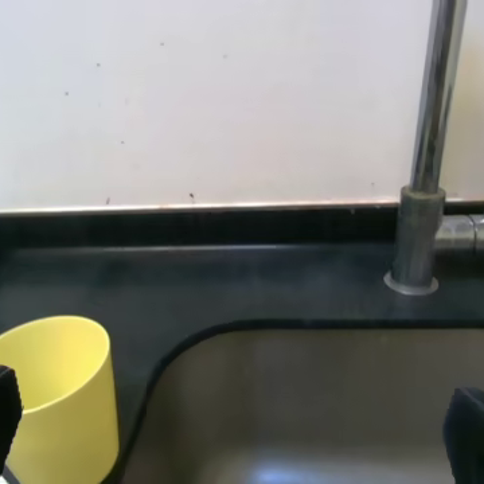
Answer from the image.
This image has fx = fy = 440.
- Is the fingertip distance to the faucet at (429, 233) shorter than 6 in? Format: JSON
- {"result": false}
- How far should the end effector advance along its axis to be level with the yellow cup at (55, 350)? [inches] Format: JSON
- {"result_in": 5.3}
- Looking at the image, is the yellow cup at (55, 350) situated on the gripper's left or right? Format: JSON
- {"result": "left"}
